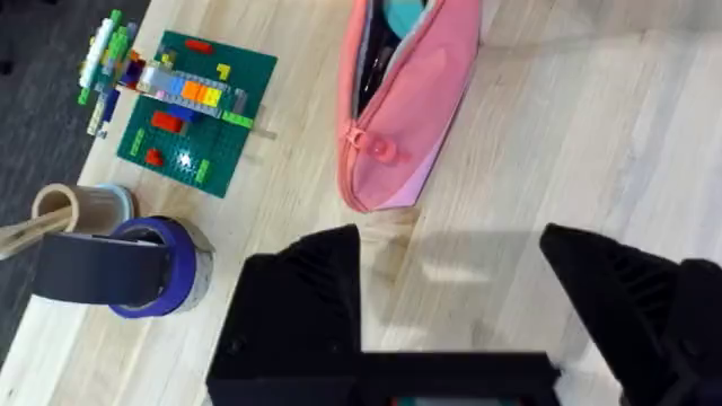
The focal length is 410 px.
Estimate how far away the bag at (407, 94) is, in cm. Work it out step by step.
Physical span ≈ 14.2 cm
Endpoints: (402, 206), (411, 28)
Span in the image = √((411 − 402)² + (206 − 28)²) = 178 px
Depth = focal length × physical span / span in the image = 410 × 14.2 / 178 = 32.7 cm
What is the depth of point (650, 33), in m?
0.336
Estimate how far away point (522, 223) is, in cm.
34.3
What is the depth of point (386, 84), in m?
0.298
